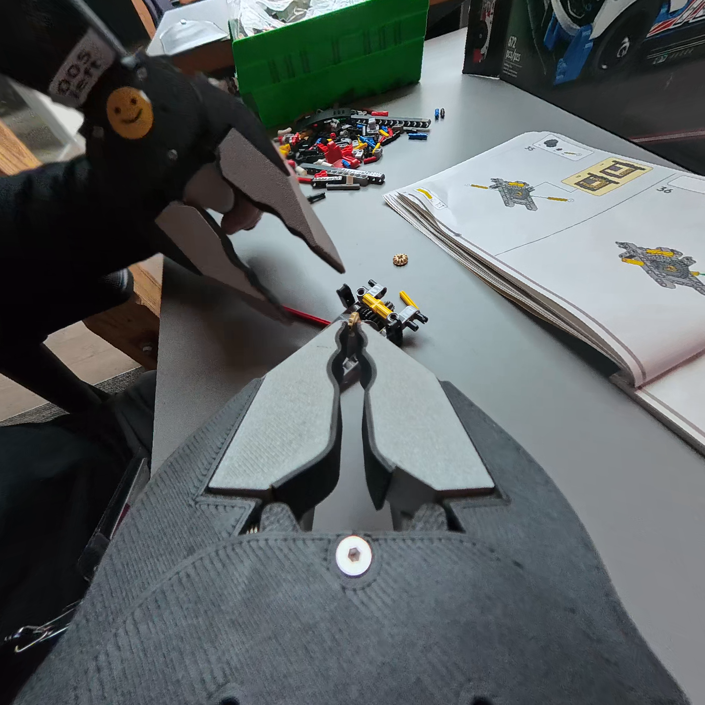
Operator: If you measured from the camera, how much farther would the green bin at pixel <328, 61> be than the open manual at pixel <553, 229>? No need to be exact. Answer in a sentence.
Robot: That's about 8 inches.
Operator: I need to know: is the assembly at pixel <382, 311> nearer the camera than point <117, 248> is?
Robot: Yes
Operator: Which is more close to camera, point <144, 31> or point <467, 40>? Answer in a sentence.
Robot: It looks like point <467, 40> is nearer.
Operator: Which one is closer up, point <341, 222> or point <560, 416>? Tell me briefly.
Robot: point <560, 416>
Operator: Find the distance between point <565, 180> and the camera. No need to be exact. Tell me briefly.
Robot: Somewhere near 11 inches.
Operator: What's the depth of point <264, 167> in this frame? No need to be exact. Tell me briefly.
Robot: 7 inches.
